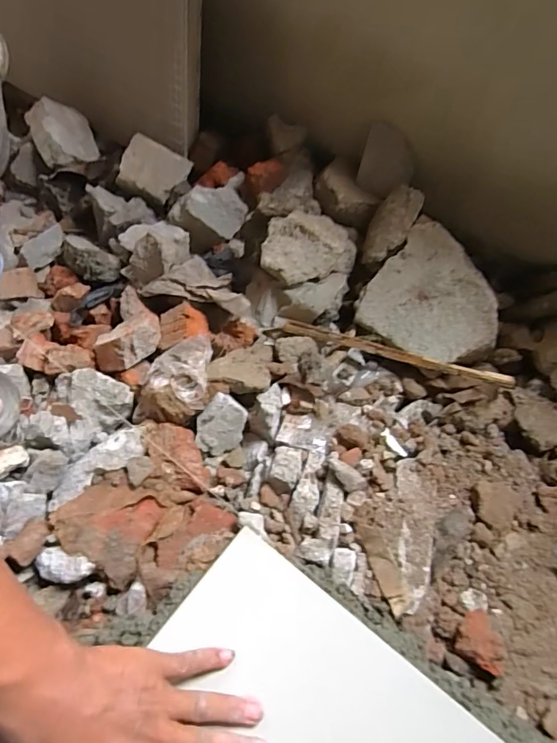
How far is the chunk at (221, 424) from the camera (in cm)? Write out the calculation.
Endpoints: (220, 392), (220, 456)
Actual span ≈ 7.6 cm
Span in pixels = 456 - 392 = 64 px
Focal length ≈ 450 px
Depth = focal length × actual span / span in pixels = 450 × 7.6 / 64 = 53.4 cm
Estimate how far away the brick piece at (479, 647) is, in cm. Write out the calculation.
Endpoints: (482, 610), (482, 670)
Actual span ≈ 5.4 cm
Span in pixels = 670 - 610 = 60 px
Depth = focal length × actual span / span in pixels = 450 × 5.4 / 60 = 40.5 cm
